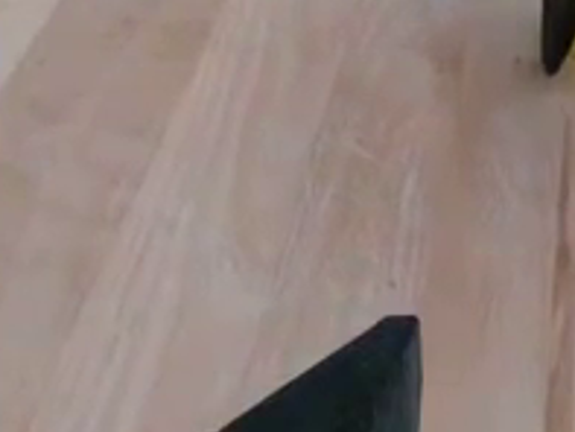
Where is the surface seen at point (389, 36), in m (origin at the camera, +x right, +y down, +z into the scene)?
(0.041, -0.071, 0.374)

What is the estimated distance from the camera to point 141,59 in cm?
33.2

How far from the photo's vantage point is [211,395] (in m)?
0.271

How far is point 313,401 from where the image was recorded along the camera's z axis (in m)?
0.085

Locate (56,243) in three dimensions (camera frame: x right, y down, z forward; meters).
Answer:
(-0.061, 0.007, 0.286)

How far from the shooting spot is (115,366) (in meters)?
0.270

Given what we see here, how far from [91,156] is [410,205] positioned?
0.102 meters

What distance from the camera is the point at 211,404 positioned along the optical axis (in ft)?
0.884

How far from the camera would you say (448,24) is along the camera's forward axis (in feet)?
1.275

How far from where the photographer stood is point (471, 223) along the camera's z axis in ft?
1.083

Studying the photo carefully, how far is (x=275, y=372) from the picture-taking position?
10.99 inches

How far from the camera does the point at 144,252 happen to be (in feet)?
0.955

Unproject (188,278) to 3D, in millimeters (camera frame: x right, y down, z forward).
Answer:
(-26, 18, 290)
